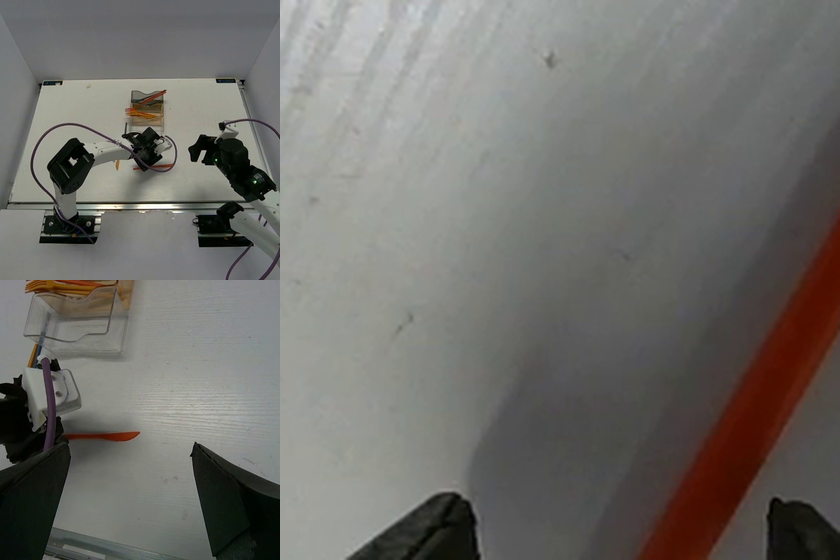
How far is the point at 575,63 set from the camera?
0.133 m

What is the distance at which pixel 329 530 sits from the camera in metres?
0.160

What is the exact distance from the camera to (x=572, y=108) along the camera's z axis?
135 millimetres

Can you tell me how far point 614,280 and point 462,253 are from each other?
20 mm

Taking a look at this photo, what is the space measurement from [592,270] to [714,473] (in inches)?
1.31

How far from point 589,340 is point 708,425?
20 millimetres

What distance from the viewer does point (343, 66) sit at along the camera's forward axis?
0.136 m

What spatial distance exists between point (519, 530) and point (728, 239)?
2.05 inches

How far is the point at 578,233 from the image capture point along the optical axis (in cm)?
14.0

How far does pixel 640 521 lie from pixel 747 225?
46 millimetres

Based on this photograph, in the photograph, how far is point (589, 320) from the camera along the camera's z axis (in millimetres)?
144

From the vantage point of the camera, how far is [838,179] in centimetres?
13.4

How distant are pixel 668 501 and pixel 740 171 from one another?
0.048m

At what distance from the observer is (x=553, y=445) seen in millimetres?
151

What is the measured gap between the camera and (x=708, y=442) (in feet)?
0.487

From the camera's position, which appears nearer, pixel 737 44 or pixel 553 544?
pixel 737 44

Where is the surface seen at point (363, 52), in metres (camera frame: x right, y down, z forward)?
(-0.023, -0.026, 0.136)

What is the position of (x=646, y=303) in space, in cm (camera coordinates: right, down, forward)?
(1.1, 0.3, 14.3)

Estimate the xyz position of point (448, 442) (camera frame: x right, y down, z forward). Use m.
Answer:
(-0.015, 0.022, 0.153)
